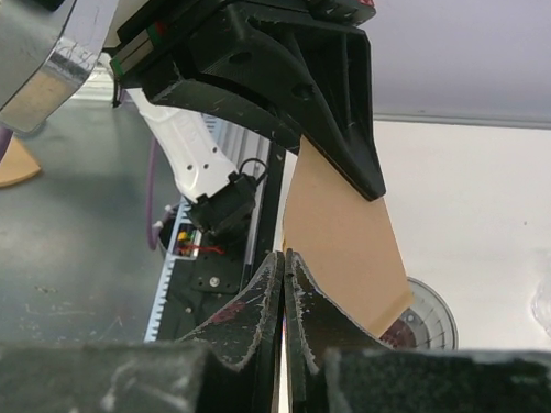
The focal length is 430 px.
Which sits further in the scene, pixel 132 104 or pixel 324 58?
pixel 132 104

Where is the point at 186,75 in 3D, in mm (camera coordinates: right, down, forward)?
(-30, -44, 146)

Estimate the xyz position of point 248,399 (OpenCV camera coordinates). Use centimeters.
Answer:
(-0.3, 2.1, 4.8)

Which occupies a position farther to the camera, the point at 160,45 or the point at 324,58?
the point at 324,58

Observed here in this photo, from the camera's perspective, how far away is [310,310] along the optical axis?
9.3cm

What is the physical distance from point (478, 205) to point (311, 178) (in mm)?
566

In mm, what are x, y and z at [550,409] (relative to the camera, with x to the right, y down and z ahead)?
(20, 15, 30)

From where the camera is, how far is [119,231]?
68.5cm

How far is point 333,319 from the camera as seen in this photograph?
89mm

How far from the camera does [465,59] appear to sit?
70.9cm

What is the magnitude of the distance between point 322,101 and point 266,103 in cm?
2.2

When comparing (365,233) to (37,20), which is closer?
(37,20)

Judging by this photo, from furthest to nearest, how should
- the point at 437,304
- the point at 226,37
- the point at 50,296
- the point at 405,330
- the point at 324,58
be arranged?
1. the point at 50,296
2. the point at 405,330
3. the point at 437,304
4. the point at 324,58
5. the point at 226,37

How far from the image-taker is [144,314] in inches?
24.17

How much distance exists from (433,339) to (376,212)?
9.08 inches

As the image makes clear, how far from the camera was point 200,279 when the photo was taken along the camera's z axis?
628 mm

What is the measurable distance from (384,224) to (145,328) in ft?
1.562

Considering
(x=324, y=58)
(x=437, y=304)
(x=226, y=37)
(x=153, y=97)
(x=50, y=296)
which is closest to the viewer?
(x=226, y=37)

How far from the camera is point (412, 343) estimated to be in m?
0.417

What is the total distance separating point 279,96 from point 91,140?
70.6 centimetres

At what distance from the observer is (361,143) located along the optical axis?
0.205 meters

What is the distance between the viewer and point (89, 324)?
2.005 feet

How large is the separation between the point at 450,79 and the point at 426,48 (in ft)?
0.277
